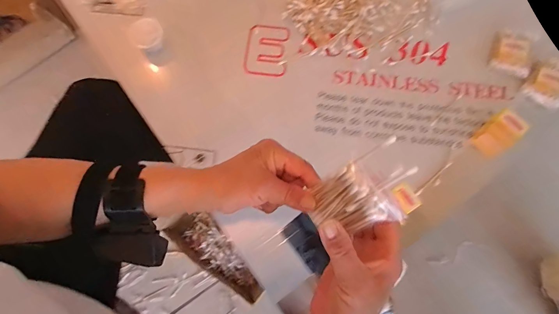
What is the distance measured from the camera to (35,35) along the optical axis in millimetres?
1006

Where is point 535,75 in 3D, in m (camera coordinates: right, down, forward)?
(0.391, -0.124, 0.468)

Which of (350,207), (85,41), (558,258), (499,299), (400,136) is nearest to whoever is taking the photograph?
(350,207)

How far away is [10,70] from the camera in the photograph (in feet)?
3.261

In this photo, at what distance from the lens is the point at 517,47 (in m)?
0.478

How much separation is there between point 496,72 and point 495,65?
0.037 feet

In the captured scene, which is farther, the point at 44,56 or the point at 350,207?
the point at 44,56

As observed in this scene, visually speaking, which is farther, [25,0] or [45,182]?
[25,0]

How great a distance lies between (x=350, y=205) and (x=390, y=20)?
14.96 inches

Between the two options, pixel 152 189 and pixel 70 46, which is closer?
pixel 152 189

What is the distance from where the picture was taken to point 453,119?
472 mm

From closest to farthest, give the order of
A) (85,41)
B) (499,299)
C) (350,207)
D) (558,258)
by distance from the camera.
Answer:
(350,207) → (558,258) → (499,299) → (85,41)

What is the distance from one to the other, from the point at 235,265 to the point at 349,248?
64.7cm

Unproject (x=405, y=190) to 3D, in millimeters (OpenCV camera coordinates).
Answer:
(185, 50, 451)

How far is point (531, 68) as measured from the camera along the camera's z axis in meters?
0.471

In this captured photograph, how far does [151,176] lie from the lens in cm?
29.4

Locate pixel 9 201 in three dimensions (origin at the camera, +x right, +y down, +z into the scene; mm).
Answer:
(-235, 39, 266)

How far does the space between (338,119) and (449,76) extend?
193 mm

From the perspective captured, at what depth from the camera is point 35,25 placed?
3.278 feet

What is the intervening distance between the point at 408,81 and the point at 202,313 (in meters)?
0.751

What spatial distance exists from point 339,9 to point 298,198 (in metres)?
0.354

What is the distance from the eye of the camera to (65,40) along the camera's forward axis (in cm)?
103.5

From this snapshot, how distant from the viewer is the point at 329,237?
0.240m
